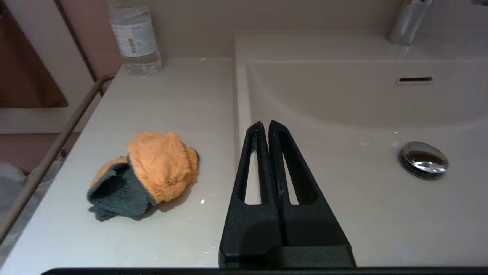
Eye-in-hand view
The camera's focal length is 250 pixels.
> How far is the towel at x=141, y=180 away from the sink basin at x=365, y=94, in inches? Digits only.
15.2
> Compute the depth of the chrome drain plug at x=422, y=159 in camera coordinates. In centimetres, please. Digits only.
38.9
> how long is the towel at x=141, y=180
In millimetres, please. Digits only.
118
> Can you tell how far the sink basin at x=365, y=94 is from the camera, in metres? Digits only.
0.434
